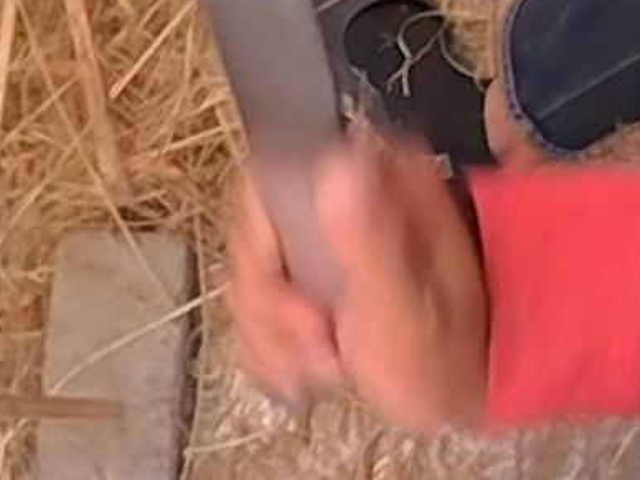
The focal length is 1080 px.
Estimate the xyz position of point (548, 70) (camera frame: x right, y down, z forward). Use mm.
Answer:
(160, -119, 741)

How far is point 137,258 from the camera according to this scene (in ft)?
2.927

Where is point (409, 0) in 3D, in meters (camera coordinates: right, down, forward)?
(0.074, -0.198, 0.884)

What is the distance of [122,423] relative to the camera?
850mm

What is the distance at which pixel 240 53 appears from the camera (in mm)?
295

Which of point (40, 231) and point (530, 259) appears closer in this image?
point (530, 259)

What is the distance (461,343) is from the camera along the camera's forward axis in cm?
34.4

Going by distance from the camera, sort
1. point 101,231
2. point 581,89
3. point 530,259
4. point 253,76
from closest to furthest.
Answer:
1. point 253,76
2. point 530,259
3. point 581,89
4. point 101,231

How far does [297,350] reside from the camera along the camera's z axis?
35.7cm

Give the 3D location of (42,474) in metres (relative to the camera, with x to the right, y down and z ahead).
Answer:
(-0.209, 0.177, 0.850)

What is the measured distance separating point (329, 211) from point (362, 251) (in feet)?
0.051

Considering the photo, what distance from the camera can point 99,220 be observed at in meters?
0.888

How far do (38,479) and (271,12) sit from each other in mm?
651

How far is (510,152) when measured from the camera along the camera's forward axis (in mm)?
791

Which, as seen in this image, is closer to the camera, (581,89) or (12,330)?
(581,89)

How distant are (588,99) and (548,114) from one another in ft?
0.116

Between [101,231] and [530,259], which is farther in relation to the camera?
[101,231]

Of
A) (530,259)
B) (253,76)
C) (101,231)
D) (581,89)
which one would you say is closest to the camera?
(253,76)

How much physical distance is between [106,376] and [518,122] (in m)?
0.380

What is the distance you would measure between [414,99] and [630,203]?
44.9cm

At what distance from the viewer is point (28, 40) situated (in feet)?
3.091

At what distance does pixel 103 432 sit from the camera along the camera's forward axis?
843 millimetres

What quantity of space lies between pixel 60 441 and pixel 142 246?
0.533 ft
